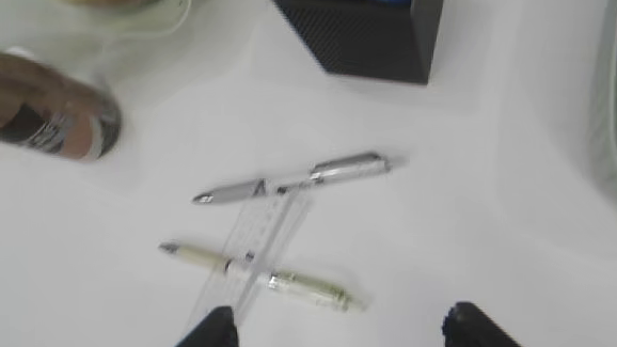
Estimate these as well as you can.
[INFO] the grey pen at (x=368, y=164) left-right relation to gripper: right
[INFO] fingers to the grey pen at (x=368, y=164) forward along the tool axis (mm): 225
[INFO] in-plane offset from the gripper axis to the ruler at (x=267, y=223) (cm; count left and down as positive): (4.5, 8.4)
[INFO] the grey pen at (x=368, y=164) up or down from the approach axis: down
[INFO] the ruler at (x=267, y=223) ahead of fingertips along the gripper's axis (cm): 22.4
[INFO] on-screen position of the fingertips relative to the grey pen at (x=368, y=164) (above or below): below
